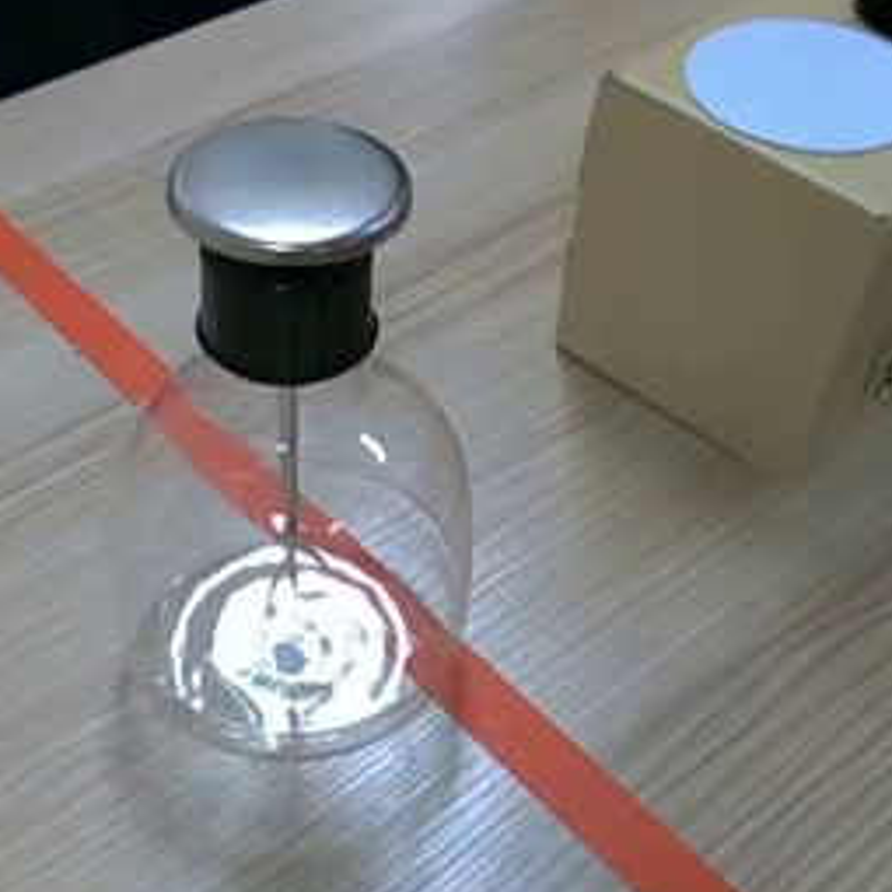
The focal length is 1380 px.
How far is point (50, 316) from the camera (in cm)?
48.1
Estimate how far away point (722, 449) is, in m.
0.434
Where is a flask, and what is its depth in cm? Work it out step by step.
Location: (292, 480)
Edge pixels: (131, 437), (452, 437)
Apparent span = 452 - 131 = 321 px
True span ≈ 7.7 cm
Distance = focal length × true span / apparent span = 1380 × 7.7 / 321 = 33.1 cm
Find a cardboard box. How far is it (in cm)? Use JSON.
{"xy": [760, 288], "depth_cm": 39.5}
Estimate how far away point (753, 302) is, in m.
0.399
